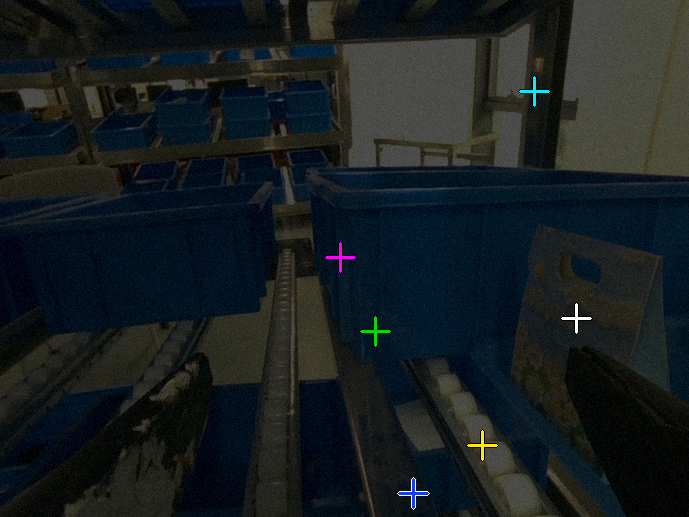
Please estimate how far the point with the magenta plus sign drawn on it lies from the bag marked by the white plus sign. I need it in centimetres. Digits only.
21.0
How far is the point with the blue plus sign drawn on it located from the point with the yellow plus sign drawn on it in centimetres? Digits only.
8.9
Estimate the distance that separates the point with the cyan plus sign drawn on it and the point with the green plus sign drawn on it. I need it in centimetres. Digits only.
68.8
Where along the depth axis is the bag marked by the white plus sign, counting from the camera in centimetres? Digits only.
30.9
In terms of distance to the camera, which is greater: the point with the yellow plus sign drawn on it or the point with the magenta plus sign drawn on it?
point with the magenta plus sign drawn on it
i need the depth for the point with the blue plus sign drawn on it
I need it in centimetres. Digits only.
27.1
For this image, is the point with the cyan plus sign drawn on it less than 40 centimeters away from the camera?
nope
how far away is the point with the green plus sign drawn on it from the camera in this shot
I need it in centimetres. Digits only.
42.2
